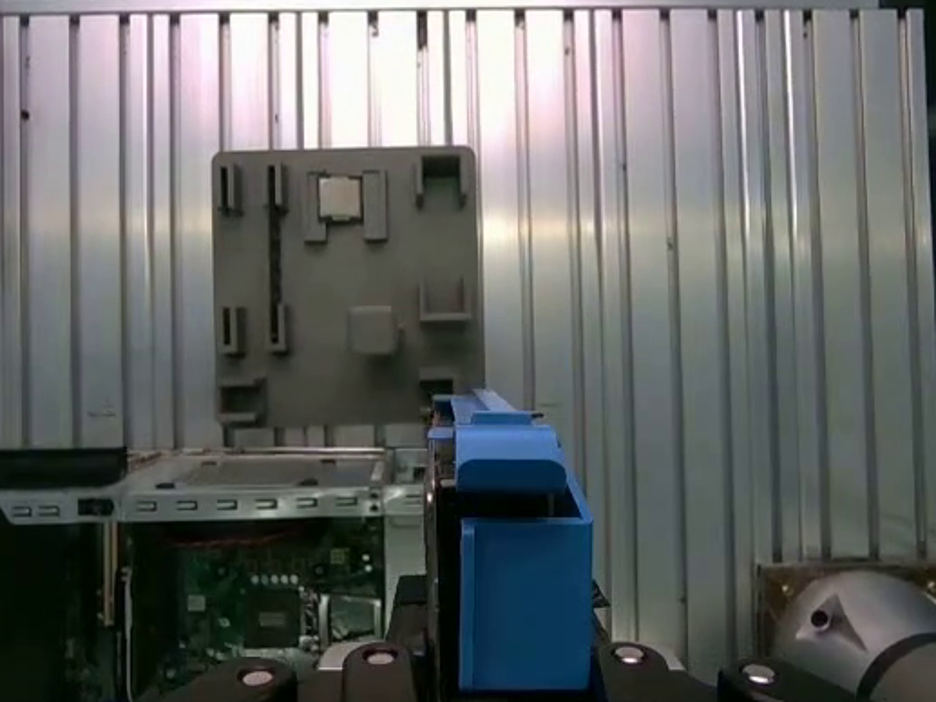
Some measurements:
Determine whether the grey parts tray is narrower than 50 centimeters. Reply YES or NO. YES
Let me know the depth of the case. 48.8 centimeters
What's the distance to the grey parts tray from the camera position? 56.5 centimeters
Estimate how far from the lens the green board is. 54.6 centimeters
